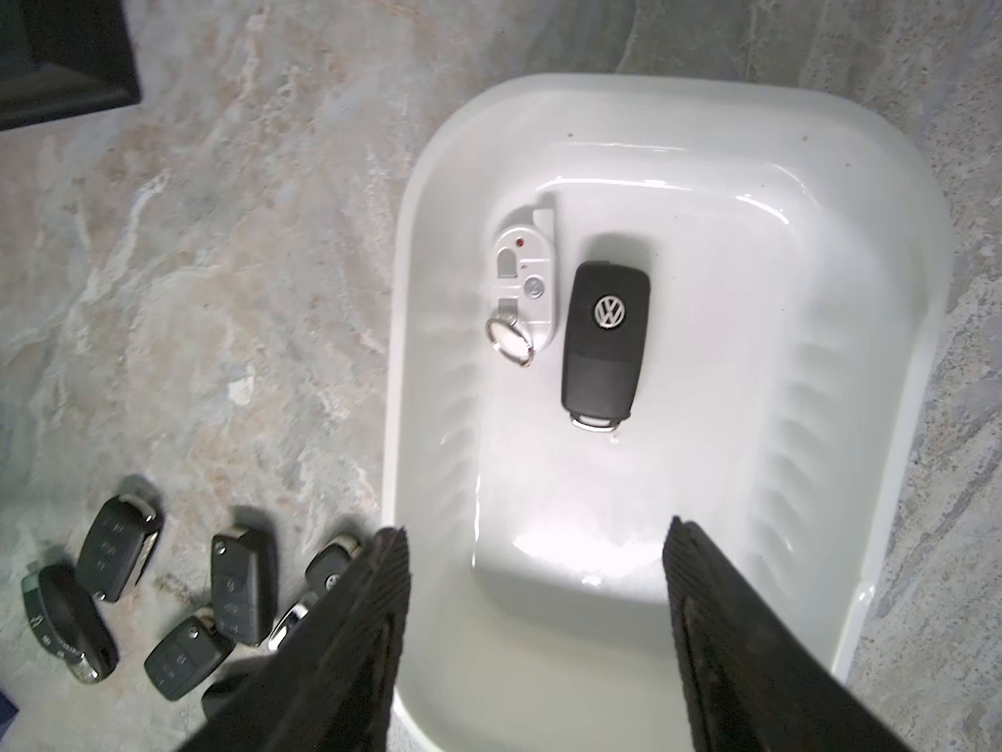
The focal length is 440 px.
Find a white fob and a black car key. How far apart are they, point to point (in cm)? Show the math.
White fob: pixel (525, 287), depth ≈ 19.8 cm
Black car key: pixel (605, 343), depth ≈ 18.9 cm
Offset in the image plane ≈ 4.2 cm
Depth offset = 19.8 - 18.9 = 0.9 cm
Distance = √(offset in the image plane² + depth offset²) = √(4.2² + 0.9²) = 4.3 cm
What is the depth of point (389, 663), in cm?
9.0
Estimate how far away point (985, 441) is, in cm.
18.3
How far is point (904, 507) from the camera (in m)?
0.190
